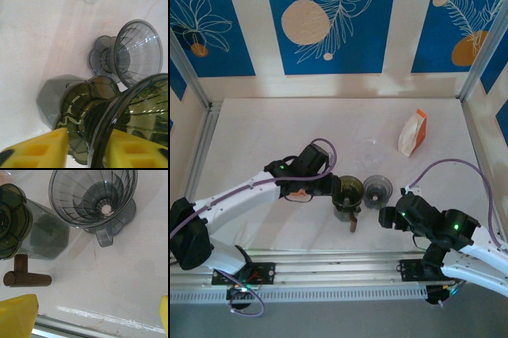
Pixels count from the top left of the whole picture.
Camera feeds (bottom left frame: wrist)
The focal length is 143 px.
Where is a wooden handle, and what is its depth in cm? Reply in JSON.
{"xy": [26, 278], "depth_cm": 18.4}
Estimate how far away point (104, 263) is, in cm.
22.8
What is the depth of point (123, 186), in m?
0.17
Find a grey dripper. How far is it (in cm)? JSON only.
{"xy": [90, 193], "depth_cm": 21.4}
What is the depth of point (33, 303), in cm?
8.9
